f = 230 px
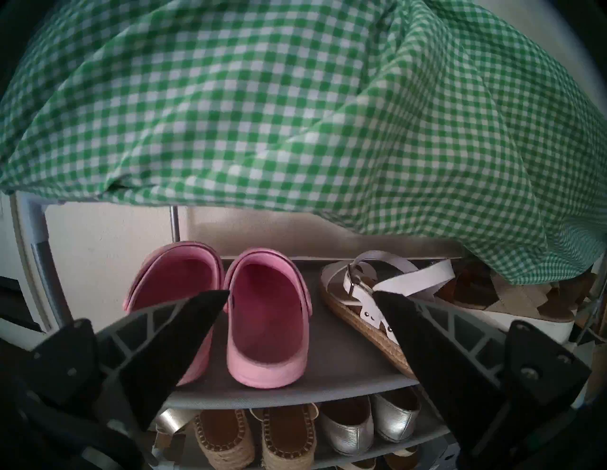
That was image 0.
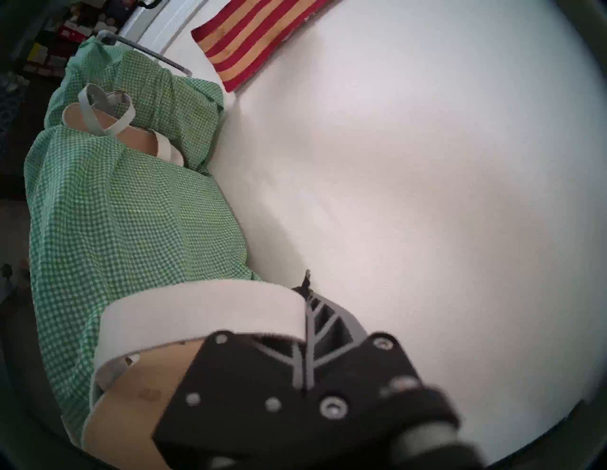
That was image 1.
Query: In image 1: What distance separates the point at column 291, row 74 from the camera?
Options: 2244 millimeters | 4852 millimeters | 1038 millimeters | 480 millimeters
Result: 480 millimeters
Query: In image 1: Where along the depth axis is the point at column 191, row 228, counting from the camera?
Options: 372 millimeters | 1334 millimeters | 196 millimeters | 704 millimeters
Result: 372 millimeters
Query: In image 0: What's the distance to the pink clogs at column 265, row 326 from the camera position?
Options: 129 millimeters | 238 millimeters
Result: 238 millimeters
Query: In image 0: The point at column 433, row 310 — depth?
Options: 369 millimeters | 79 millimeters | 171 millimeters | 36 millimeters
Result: 79 millimeters
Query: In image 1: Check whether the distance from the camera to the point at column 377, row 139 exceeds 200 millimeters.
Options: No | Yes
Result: Yes
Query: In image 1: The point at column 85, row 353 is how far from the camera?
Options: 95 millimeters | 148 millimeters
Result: 148 millimeters
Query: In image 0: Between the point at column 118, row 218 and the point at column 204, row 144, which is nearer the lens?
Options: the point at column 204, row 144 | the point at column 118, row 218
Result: the point at column 204, row 144
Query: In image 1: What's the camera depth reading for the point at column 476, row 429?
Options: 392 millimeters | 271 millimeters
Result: 271 millimeters
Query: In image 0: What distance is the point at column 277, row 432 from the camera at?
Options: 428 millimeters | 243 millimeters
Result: 243 millimeters
